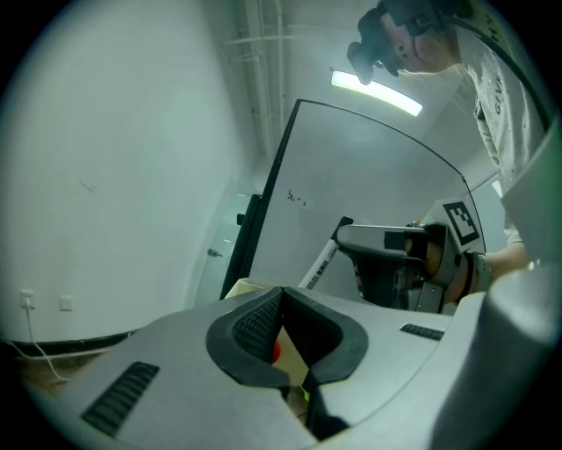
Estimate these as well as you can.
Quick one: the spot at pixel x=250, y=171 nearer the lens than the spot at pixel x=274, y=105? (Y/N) N
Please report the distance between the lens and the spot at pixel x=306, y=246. The distance from the camera to the spot at pixel x=306, y=246 is 0.26 metres.
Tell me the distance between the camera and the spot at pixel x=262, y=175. The distance from the camera to the spot at pixel x=262, y=175 is 2.82 metres.
